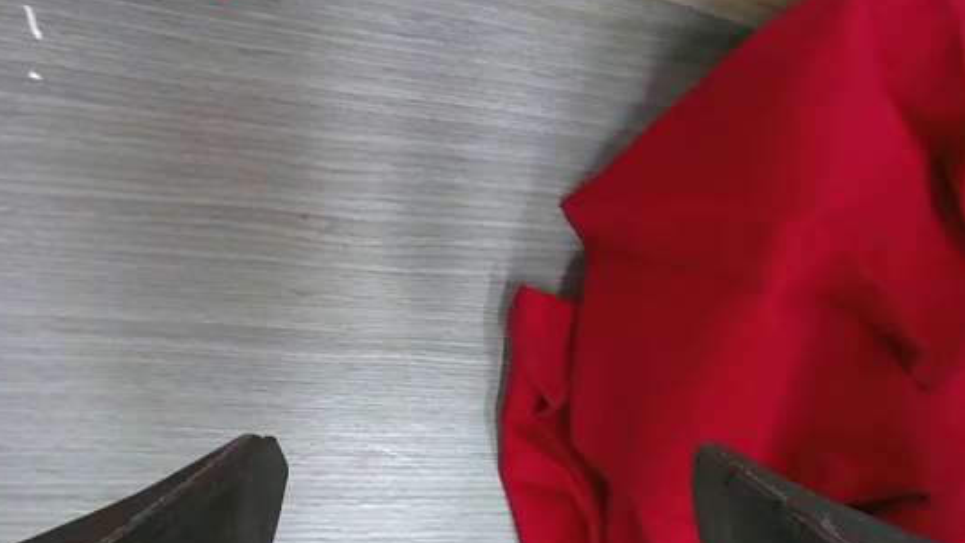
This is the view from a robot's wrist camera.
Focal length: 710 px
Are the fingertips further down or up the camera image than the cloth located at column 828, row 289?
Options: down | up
down
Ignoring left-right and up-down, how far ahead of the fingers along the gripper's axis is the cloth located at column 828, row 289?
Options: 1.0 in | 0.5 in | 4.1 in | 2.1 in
4.1 in
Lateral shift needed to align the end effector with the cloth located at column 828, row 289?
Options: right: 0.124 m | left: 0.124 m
right: 0.124 m
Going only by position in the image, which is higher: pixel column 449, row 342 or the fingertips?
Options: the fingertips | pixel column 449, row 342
pixel column 449, row 342
